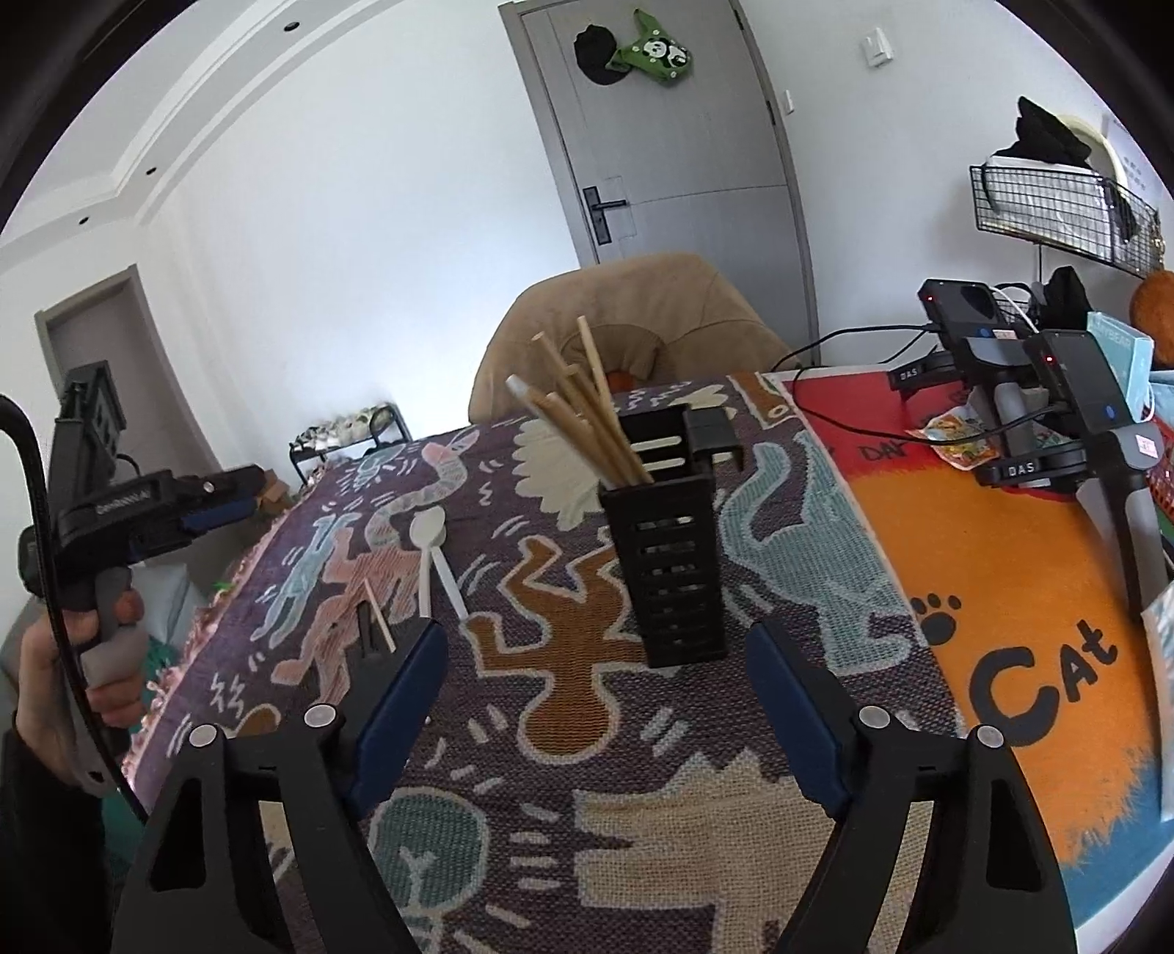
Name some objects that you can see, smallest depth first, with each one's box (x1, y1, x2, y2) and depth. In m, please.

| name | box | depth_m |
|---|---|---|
| black plastic basket | [599, 405, 743, 668] | 0.190 |
| white plastic spoon | [409, 511, 444, 618] | 0.406 |
| brown chair | [469, 252, 791, 424] | 0.669 |
| gray door | [521, 0, 816, 346] | 1.276 |

